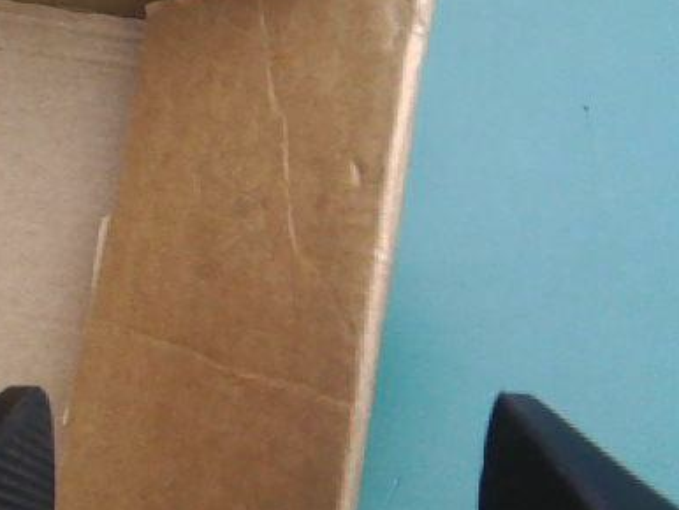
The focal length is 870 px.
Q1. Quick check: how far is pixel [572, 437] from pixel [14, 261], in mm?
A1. approx 188 mm

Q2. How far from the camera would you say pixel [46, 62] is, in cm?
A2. Pixel [46, 62] sits about 25.0 cm away.

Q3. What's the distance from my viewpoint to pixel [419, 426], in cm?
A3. The depth is 26.2 cm.

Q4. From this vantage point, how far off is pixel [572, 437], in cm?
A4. The depth is 10.9 cm.

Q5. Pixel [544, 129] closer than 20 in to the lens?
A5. yes

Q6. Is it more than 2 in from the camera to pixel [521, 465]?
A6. yes

